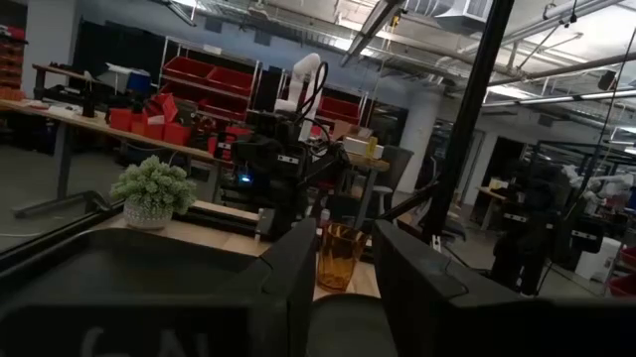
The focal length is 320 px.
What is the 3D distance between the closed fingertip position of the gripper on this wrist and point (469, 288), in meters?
0.051

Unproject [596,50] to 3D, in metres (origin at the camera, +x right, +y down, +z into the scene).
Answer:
(3.325, -1.586, 3.832)

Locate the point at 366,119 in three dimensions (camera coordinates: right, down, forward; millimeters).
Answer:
(703, -957, 4955)

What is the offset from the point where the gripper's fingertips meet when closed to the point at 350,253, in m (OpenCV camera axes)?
(0.046, 0.117, 0.501)

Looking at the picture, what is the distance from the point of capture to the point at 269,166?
59.8 centimetres

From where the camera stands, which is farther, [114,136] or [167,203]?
[114,136]

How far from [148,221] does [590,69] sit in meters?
5.312

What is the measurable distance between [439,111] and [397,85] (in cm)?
78.0

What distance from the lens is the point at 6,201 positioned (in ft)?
7.667

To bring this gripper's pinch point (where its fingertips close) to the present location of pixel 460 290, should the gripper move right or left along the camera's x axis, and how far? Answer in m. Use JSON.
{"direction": "right", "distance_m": 0.017}

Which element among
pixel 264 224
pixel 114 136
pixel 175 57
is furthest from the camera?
pixel 175 57

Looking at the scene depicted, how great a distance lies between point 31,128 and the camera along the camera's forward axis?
139.05 inches

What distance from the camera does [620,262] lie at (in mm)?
3200

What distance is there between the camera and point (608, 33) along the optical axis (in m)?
3.477

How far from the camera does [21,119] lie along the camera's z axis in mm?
3514

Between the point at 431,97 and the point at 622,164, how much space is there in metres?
2.442

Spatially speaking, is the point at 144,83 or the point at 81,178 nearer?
the point at 81,178

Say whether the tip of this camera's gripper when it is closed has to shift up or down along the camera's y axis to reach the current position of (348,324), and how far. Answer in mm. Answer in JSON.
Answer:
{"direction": "down", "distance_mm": 208}

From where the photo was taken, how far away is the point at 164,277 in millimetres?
512

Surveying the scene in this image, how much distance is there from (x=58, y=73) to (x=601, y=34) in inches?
241.35

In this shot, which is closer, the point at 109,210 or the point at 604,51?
the point at 109,210

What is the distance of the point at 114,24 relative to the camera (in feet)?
13.599

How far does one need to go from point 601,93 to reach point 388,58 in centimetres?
290.9

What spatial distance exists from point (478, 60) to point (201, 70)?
378.1 centimetres

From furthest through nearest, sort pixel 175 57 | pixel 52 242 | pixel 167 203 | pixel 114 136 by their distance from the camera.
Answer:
pixel 175 57, pixel 114 136, pixel 167 203, pixel 52 242

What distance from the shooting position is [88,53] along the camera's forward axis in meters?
3.990

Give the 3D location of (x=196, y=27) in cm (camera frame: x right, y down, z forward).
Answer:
(-175.9, -219.1, 452.4)
